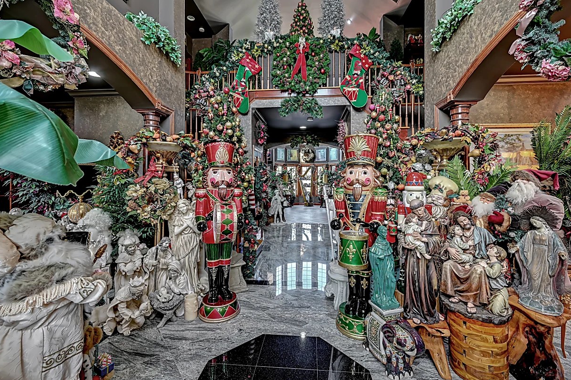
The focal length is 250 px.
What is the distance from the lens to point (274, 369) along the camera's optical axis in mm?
2093

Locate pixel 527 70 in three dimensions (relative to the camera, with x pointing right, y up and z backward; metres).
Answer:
(4.47, 2.22, -4.42)

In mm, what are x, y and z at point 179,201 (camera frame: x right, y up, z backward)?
(-1252, -137, -2945)

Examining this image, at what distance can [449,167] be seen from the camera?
2.91m

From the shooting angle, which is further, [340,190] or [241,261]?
[241,261]

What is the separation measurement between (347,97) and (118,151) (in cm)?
419

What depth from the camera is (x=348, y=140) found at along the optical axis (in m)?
2.93

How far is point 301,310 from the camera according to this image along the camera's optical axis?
3025mm

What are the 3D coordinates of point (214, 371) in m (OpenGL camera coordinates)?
(-0.58, -1.50, -2.07)

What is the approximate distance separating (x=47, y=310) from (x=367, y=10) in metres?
10.1

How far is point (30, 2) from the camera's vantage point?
2.18 m

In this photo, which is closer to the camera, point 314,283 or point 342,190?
point 342,190

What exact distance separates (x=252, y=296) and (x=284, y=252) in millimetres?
2006

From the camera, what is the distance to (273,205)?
8801 mm

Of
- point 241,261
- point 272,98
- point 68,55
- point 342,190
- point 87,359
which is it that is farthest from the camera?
point 272,98

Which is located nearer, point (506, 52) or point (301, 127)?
point (506, 52)

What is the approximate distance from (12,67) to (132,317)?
2.33 meters

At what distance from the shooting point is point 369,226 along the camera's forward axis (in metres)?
2.62

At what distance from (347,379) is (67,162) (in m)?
2.30

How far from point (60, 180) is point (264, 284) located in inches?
135

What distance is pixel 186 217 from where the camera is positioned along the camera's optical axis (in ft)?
9.74

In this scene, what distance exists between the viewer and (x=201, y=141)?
365 centimetres

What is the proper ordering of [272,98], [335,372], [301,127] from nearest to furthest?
[335,372]
[272,98]
[301,127]
